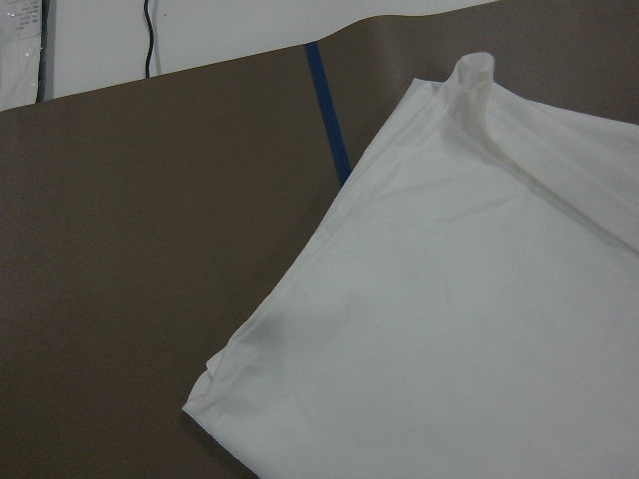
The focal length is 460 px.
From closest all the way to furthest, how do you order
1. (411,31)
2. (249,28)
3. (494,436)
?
(494,436) → (411,31) → (249,28)

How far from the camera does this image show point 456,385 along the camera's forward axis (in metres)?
0.277

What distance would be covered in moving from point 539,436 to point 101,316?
281mm

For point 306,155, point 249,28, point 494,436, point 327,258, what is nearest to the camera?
point 494,436

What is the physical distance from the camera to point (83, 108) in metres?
0.361

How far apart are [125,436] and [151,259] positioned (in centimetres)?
11.2

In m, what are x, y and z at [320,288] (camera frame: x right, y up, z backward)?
(0.001, -0.030, -0.303)

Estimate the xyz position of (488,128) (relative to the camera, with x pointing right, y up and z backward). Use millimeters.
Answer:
(120, 81, -330)

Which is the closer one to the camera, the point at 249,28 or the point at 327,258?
the point at 327,258

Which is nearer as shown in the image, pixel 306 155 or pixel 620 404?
pixel 620 404

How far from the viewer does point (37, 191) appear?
13.43 inches

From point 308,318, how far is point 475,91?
204 mm

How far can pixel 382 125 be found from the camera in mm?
337

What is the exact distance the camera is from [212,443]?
0.913ft

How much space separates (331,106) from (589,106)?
184 millimetres

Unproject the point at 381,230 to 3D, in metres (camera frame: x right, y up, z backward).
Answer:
(0.042, 0.008, -0.312)

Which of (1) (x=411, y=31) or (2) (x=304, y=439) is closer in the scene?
(2) (x=304, y=439)

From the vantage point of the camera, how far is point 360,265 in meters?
0.305

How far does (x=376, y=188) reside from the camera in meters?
0.322

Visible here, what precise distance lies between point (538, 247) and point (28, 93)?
0.481m

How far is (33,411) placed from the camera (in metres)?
0.292

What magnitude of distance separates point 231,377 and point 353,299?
91 millimetres

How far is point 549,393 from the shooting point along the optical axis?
0.272 m
